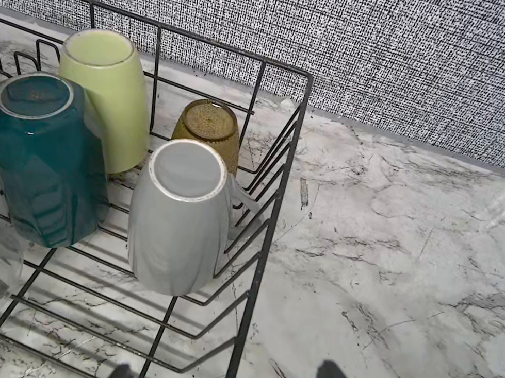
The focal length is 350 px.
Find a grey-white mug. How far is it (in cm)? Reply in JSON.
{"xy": [184, 194], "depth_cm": 21.7}
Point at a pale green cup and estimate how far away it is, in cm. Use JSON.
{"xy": [101, 64], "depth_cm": 28.1}
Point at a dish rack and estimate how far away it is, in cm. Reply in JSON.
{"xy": [95, 287], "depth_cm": 30.2}
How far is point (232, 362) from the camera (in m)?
0.172
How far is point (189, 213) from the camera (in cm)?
21.8
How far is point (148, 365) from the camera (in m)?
0.255
